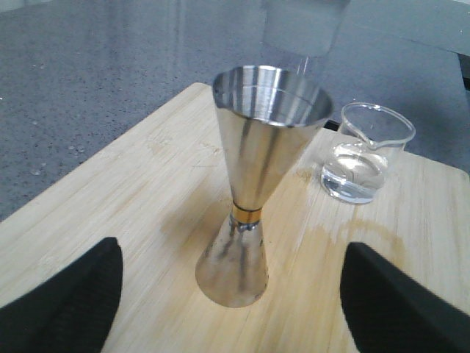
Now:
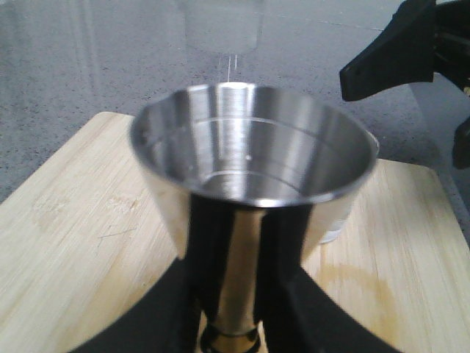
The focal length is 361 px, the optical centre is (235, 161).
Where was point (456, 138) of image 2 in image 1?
moved
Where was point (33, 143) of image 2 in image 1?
[143, 98]
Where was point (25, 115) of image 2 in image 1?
[137, 76]
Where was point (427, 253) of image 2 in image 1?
[442, 228]
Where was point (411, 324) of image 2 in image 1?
[414, 268]
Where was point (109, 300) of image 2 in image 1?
[197, 204]
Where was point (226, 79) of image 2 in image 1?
[298, 73]
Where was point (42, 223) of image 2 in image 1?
[154, 149]
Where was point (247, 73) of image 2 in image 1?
[317, 71]
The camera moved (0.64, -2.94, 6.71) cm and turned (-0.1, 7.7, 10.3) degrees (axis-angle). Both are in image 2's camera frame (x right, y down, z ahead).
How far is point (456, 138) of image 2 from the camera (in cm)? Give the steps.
In image 1: it moved, so can't triangulate
Estimated depth ≈ 15.8 cm
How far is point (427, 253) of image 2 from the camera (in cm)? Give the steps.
In image 1: (442, 228)
Lens distortion: small
Corrected for the turn = (442, 228) rotated by (0.1, -7.7, -10.3) degrees = (390, 192)
Shift in y = 192 - 253 = -61 px
Pixels from centre = 192 - 161 = 31 px
Depth = (focal length × move down - pixels from centre × move ahead) / shift = (361 × (-2.94) - 31 × 6.71) / (-61) = (-1061.34 - 208.01) / (-61) = -1269.35 / (-61) = 20.8 cm
